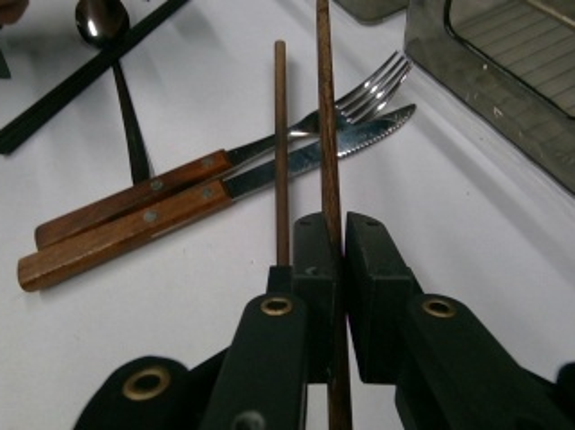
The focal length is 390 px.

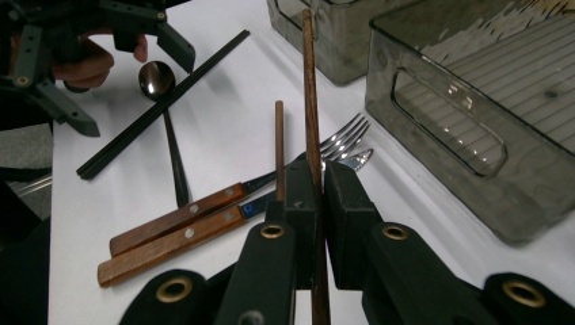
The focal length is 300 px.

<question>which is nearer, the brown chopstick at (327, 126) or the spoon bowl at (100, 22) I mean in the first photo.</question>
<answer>brown chopstick</answer>
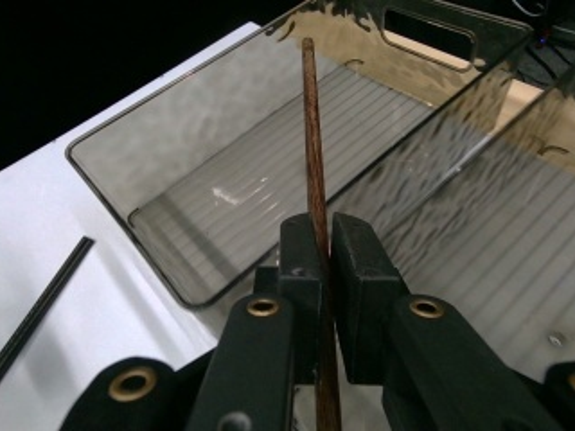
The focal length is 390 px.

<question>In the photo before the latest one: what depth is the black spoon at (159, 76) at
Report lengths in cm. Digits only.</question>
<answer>29.3</answer>
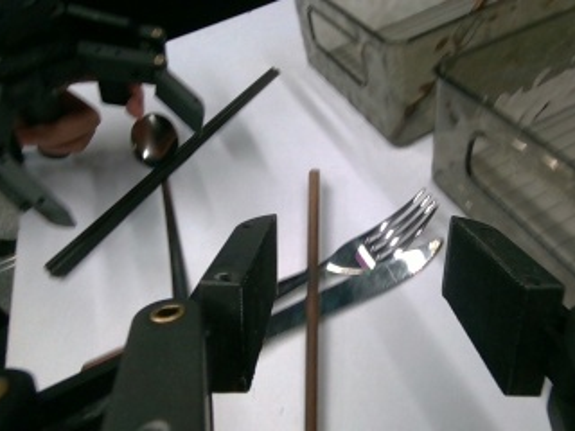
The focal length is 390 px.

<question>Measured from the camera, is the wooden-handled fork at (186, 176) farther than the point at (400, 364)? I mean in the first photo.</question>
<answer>Yes</answer>
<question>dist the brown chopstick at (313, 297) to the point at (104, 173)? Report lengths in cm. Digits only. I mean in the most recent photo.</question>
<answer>21.1</answer>
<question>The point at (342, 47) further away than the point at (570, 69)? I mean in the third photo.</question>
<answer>Yes</answer>
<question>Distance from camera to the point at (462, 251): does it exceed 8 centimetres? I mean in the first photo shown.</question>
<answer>Yes</answer>
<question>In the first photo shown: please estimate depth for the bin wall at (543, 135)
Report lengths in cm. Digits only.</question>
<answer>16.3</answer>
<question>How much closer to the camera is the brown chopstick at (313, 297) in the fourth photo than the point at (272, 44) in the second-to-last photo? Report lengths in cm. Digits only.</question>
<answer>9.9</answer>
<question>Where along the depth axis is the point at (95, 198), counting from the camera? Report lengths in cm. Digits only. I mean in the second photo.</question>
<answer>23.8</answer>
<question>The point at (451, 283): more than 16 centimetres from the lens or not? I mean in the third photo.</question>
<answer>Yes</answer>
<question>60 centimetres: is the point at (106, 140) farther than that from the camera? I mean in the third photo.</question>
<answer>No</answer>
